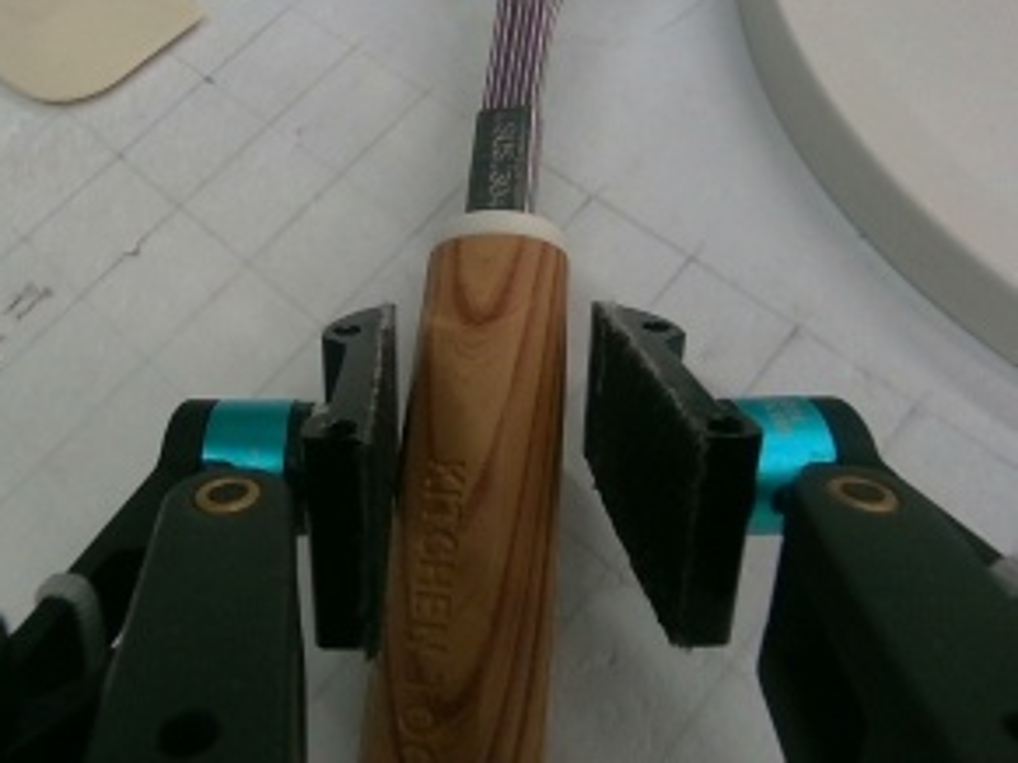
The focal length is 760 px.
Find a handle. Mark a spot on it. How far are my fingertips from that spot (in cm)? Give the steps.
Where the fingertips would meet: pixel (477, 385), depth ≈ 11.2 cm
Handle: pixel (460, 684), depth ≈ 7.4 cm
Forward = object depth − fingertip depth = 7.4 − 11.2 = -3.8 cm
Right of the fingertips ≈ -0.5 cm
Down from the fingertips ≈ 2.7 cm
Total distance = √(forward² + right² + down²) = √((-3.8)² + (-0.5)² + 2.7²) = 4.7 cm
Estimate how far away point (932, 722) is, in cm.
4.6
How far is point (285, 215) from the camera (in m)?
0.139
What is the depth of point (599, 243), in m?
0.128
